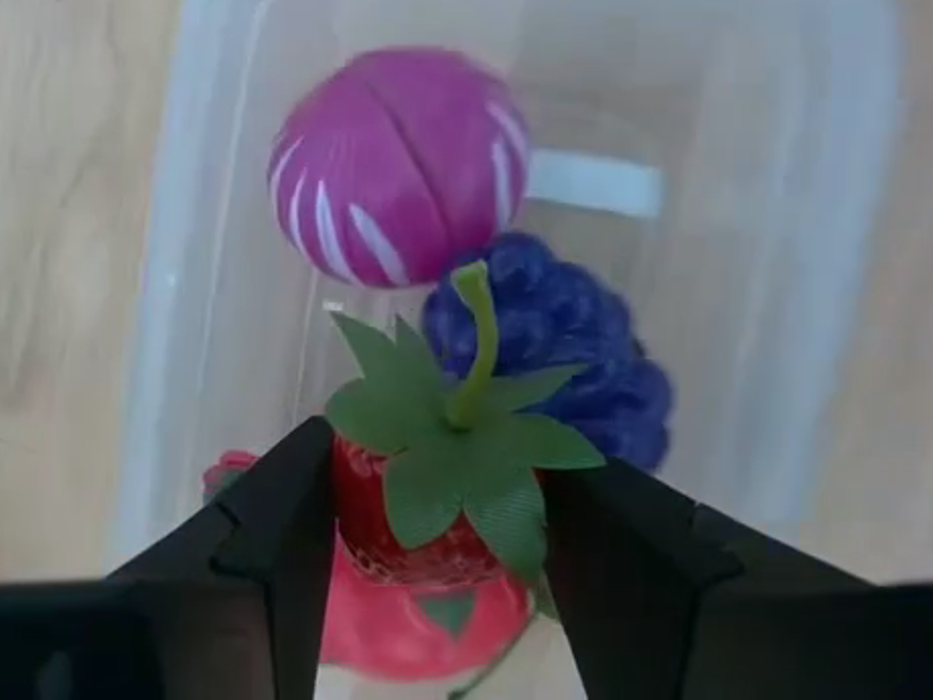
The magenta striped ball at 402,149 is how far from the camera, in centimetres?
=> 11.8
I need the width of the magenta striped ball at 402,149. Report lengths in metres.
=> 0.050
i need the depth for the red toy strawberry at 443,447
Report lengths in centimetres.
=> 8.7
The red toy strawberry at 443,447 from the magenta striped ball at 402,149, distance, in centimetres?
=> 5.8
